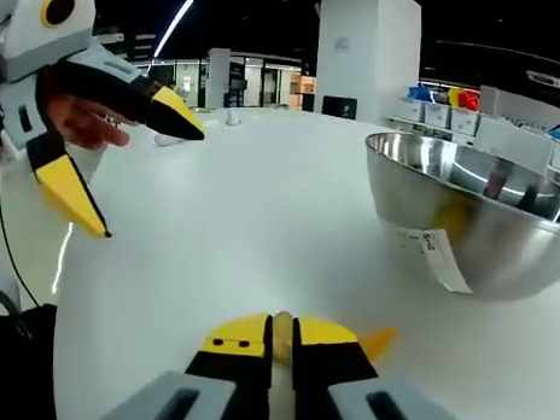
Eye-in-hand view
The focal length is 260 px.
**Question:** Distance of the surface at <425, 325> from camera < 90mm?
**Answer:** No

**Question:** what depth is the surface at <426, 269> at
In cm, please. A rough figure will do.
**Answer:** 13cm

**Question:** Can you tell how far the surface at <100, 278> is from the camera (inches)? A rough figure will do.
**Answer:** 6in

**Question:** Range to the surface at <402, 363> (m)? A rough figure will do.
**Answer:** 0.11m

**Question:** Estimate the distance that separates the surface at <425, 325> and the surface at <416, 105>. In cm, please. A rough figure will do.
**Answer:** 274cm

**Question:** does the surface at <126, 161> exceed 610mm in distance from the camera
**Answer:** No

